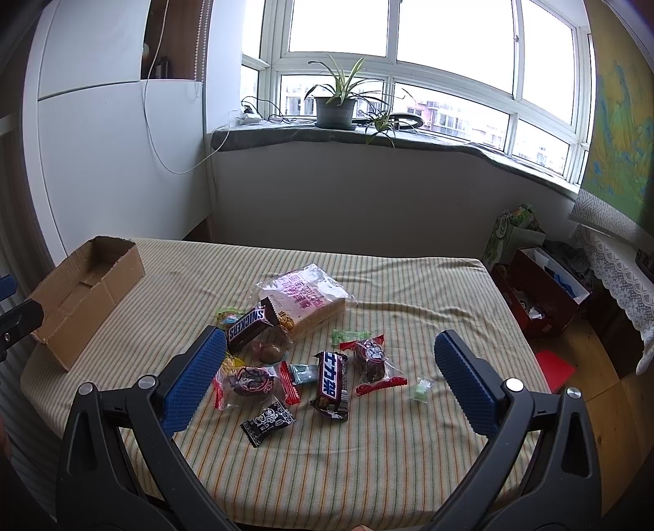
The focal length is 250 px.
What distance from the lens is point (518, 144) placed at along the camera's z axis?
1.248 metres

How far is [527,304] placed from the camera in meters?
0.616

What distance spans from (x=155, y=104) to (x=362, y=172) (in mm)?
667

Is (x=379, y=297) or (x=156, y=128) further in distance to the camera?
(x=156, y=128)

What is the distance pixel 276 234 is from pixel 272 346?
68.6 cm

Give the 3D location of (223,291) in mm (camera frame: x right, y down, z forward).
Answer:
(-161, 51, 363)

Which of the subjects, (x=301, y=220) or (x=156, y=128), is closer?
(x=156, y=128)

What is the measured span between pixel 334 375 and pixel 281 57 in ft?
5.341

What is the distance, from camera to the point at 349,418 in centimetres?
21.5

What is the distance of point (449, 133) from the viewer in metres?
1.332

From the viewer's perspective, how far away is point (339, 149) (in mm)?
738

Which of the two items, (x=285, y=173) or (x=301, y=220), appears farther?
(x=301, y=220)

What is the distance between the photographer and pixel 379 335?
1.029 feet

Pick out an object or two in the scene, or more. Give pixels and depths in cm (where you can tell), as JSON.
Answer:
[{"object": "small black packet", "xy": [268, 423], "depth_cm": 19.4}, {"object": "green candy", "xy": [350, 336]}, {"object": "potted plant", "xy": [335, 106], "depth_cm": 73.5}, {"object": "red-ended wrapped sweet", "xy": [372, 364], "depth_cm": 24.2}]

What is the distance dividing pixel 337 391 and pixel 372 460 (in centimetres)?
8.2

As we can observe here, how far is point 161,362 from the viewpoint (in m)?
0.239

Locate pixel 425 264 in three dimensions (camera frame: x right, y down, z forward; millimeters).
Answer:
(182, 12, 449)

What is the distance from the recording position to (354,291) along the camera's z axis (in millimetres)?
382
